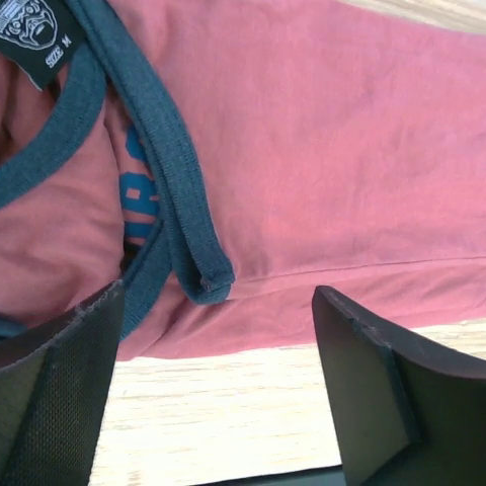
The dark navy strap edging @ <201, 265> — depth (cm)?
Roughly 18.4cm.
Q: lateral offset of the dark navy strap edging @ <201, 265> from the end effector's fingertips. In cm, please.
From here, 1.0cm to the left.
